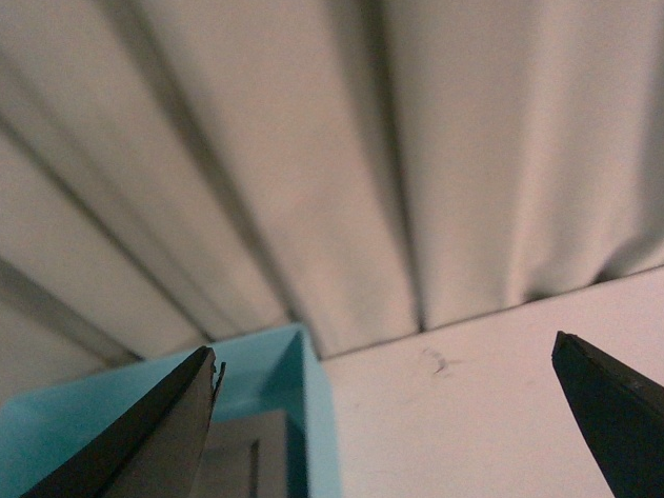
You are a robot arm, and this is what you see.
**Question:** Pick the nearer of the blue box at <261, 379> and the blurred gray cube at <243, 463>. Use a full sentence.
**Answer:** Comparing how far the blue box at <261, 379> and the blurred gray cube at <243, 463> are from the camera, the nearer is the blurred gray cube.

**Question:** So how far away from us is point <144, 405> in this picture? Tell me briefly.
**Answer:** From the lens, point <144, 405> is about 77 mm away.

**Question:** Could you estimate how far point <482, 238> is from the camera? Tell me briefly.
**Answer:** The camera sees point <482, 238> at a depth of 320 mm.

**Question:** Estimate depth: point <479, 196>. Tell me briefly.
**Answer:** The camera's distance to point <479, 196> comes out to 281 mm.

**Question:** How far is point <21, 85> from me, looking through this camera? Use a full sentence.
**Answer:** In this image, the depth of point <21, 85> is roughly 203 mm.

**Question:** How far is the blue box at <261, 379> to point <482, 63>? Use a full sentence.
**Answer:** The blue box at <261, 379> and point <482, 63> sit about 343 mm from each other.

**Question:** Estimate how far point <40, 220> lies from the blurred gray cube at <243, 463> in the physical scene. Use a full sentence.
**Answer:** In the real scene, the blurred gray cube at <243, 463> and point <40, 220> are separated by 228 mm, point to point.

